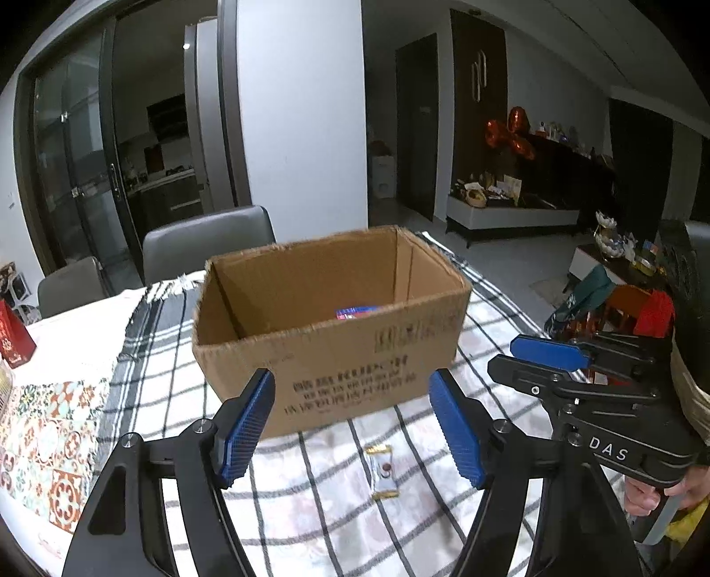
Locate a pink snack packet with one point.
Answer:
[355, 313]

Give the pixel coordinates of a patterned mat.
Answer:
(40,426)

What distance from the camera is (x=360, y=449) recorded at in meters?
0.250

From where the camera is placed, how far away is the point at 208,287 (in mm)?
242

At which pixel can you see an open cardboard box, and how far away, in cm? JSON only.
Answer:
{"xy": [337, 342], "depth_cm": 19.6}

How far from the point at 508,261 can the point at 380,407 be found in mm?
2210

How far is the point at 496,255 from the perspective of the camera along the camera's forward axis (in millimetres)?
2100

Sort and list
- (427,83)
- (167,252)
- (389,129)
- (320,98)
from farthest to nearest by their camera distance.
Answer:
(389,129) > (427,83) > (320,98) > (167,252)

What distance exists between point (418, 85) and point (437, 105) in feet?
1.533

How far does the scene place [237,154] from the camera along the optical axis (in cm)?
104.8

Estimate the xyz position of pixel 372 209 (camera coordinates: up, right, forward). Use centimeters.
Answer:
(107.6, 23.7, 306.5)

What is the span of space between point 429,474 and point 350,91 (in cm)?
140.4

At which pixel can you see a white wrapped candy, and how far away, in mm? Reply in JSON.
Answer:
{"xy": [384, 471], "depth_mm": 223}

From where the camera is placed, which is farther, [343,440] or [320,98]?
[320,98]

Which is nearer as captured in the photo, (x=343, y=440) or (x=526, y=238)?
(x=343, y=440)

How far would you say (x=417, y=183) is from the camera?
9.350 ft

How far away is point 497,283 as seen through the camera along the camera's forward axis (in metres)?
1.759

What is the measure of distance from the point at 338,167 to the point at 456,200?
1.386 m

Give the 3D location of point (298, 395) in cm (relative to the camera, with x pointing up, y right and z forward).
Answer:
(-8.1, -4.5, 22.2)

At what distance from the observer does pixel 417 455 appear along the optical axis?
0.790 feet

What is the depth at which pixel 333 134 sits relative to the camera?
112.1 cm
